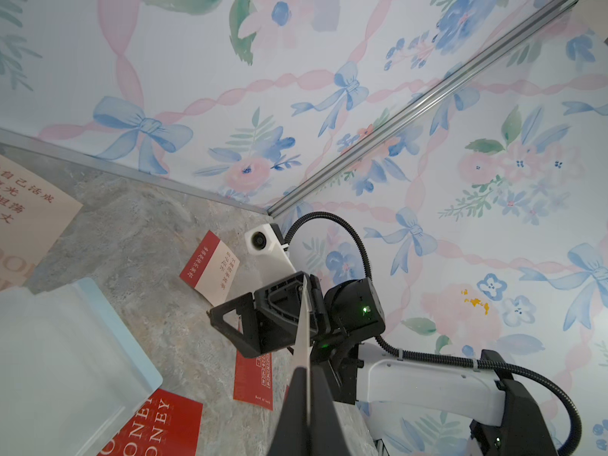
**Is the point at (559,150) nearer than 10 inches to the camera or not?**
No.

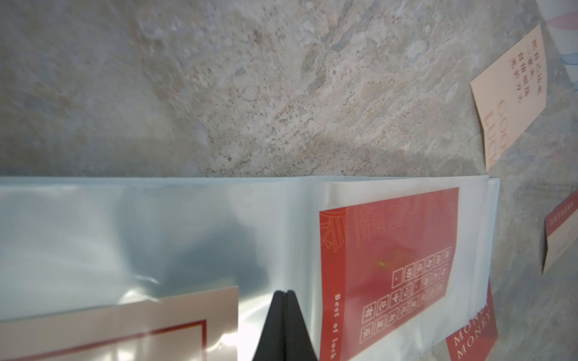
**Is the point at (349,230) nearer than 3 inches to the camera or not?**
No.

